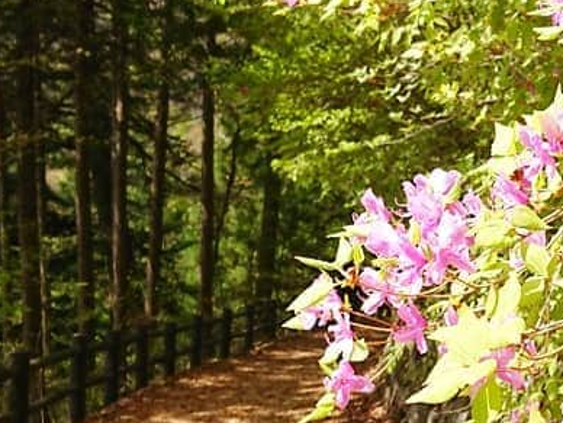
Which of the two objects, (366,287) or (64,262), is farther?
(64,262)

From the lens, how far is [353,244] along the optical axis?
1.60 meters

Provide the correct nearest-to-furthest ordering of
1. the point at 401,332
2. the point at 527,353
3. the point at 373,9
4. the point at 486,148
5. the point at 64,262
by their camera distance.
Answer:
1. the point at 527,353
2. the point at 401,332
3. the point at 373,9
4. the point at 486,148
5. the point at 64,262

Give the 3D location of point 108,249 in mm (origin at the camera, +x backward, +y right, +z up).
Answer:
(-20895, -3825, -894)

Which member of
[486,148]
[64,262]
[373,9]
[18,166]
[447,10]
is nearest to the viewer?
[373,9]

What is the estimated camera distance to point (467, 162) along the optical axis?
16.2ft

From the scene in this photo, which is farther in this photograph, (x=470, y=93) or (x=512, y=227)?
(x=470, y=93)

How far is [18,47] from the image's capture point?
1493 centimetres

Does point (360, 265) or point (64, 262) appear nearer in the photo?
point (360, 265)

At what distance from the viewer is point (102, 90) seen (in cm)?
1834

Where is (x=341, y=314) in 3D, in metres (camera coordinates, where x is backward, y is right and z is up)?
(-1.67, 0.12, -0.20)

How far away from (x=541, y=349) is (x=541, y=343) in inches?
7.9

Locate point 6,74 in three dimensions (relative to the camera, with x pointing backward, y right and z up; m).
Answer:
(-15.39, -4.33, 2.17)

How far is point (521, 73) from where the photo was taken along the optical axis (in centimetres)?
391

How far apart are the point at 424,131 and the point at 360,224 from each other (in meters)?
6.10

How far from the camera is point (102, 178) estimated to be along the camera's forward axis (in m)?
22.0

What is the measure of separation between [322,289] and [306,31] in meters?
8.32

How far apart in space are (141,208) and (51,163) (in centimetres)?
601

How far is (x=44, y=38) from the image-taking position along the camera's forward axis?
1668 cm

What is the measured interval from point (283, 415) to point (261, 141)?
4766 mm

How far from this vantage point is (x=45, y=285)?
16.1 metres

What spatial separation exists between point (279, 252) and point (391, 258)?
2537 centimetres

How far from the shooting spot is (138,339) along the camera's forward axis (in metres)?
12.5
